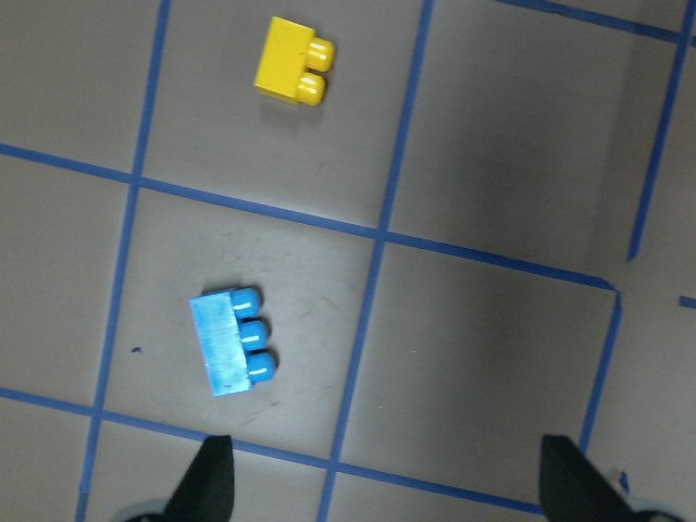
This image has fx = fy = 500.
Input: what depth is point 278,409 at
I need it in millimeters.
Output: 500 mm
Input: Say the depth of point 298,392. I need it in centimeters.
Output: 50 cm
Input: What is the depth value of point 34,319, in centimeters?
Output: 49 cm
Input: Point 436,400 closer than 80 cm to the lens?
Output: yes
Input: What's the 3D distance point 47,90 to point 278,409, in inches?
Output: 15 in
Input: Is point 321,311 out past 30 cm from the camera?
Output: yes
